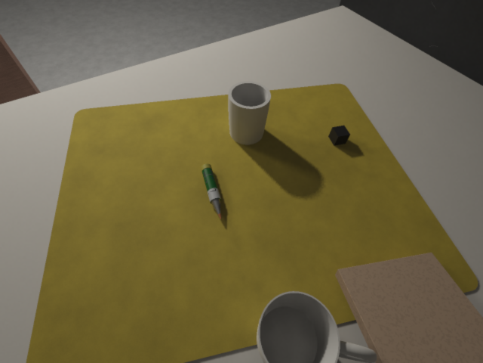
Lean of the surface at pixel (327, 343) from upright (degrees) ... 4
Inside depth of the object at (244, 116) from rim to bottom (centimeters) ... 7.1
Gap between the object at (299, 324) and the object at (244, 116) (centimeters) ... 23.7
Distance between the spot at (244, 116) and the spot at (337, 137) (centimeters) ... 15.7
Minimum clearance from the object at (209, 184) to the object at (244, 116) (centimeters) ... 6.7
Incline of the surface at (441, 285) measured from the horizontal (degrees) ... 12
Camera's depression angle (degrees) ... 56
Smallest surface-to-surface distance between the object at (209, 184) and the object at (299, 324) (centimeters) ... 12.2
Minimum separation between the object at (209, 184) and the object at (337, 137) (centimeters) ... 20.6
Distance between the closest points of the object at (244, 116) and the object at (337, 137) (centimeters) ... 11.0
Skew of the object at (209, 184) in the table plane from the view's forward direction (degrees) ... 21
